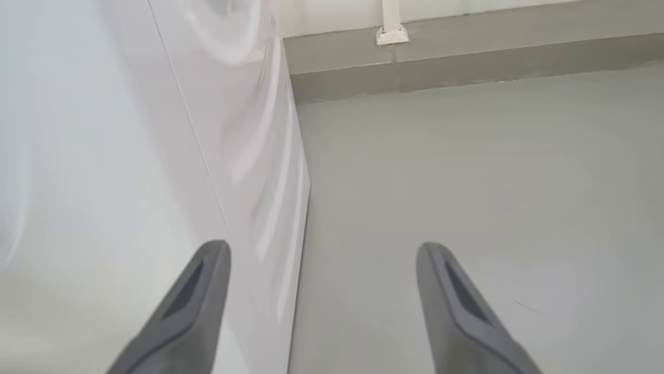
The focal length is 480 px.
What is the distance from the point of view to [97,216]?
11.75 inches

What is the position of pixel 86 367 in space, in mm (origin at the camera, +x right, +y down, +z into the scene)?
(-226, 165, 407)

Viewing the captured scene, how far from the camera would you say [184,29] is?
32.1 cm

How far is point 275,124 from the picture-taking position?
58.3 centimetres

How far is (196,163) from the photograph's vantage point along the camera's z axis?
0.321 meters

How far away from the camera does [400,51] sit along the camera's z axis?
1113 millimetres

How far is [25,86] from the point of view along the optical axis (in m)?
0.247

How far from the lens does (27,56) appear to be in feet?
0.778

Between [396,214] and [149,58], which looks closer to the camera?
[149,58]

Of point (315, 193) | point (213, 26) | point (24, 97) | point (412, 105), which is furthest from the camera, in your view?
point (412, 105)

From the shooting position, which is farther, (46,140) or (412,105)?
(412,105)

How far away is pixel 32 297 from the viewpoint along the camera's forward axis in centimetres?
35.0

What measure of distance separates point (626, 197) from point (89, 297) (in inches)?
29.03

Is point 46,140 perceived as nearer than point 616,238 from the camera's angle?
Yes

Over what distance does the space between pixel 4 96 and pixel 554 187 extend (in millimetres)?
738

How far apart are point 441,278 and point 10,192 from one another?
319mm

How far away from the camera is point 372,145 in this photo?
3.075ft

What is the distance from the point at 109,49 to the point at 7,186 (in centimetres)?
14.5

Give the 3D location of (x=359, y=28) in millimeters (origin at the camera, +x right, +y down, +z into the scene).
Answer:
(62, -403, 1236)

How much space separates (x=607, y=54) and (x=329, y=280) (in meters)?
0.819

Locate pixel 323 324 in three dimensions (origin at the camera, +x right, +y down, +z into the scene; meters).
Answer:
(-0.014, 0.176, 0.595)

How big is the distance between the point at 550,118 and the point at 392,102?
327 mm

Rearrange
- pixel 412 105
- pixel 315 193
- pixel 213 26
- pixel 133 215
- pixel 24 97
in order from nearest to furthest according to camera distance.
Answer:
1. pixel 24 97
2. pixel 133 215
3. pixel 213 26
4. pixel 315 193
5. pixel 412 105
